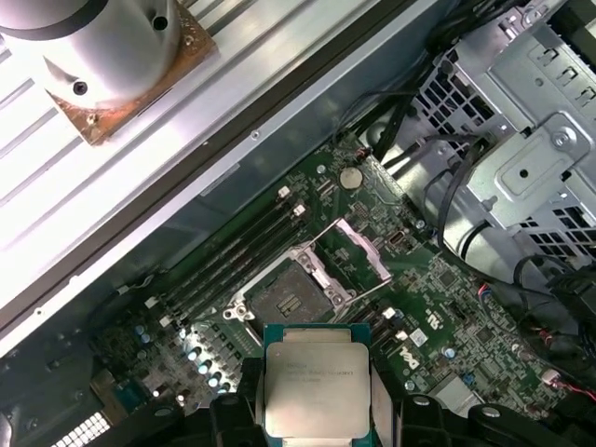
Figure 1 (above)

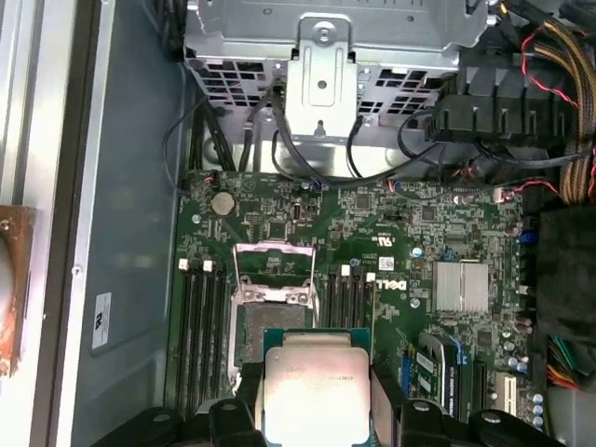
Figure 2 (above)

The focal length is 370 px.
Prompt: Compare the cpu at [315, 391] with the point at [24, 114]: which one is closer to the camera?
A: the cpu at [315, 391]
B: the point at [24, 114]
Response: A: the cpu at [315, 391]

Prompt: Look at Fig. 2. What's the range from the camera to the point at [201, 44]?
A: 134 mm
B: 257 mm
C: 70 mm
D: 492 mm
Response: B: 257 mm

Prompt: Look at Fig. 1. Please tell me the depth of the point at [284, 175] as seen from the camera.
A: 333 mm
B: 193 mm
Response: A: 333 mm

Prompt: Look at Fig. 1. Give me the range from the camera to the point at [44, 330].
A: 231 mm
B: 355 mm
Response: A: 231 mm

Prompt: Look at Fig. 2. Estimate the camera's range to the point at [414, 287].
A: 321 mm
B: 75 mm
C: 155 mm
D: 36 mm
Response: A: 321 mm

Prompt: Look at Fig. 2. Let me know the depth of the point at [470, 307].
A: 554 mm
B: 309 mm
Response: B: 309 mm

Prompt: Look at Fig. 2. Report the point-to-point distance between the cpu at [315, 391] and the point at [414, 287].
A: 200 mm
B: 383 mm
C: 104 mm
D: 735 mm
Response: A: 200 mm

